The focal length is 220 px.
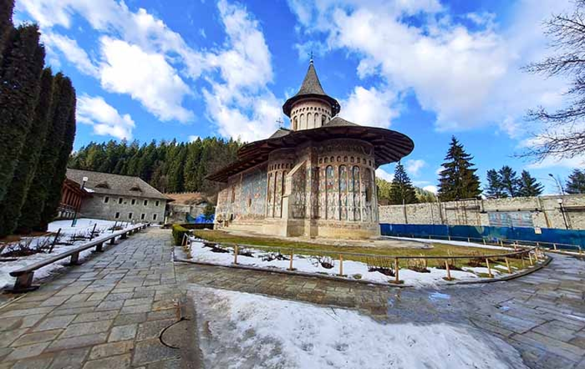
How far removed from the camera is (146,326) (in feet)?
9.45

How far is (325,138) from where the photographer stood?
1586 centimetres

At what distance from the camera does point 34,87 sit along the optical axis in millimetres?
8984

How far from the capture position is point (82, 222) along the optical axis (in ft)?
73.4

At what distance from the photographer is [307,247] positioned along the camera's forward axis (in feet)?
33.4

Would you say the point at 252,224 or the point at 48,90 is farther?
the point at 252,224

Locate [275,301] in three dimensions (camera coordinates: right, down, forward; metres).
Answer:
(-0.30, 2.01, 3.80)

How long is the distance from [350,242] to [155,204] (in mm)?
34275

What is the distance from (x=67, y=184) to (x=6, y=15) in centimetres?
1928

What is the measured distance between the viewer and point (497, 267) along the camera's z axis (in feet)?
25.7

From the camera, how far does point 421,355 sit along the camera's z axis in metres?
2.44

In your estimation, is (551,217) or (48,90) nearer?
(48,90)

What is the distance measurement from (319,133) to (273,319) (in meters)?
13.3

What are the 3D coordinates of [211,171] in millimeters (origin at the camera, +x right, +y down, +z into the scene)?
(-15267, -2384, 41688)

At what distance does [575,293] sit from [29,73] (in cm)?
1895

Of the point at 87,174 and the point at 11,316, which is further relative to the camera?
the point at 87,174

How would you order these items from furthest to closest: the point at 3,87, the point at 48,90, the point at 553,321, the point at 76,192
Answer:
the point at 76,192 > the point at 48,90 > the point at 3,87 > the point at 553,321

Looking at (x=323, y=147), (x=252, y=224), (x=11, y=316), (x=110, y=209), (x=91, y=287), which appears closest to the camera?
(x=11, y=316)

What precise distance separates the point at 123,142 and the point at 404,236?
74703 mm

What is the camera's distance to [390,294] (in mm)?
4664

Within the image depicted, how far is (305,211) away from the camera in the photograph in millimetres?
15281

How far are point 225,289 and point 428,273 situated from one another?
567cm

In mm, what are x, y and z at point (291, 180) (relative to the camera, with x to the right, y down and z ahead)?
(-51, -270, 15367)
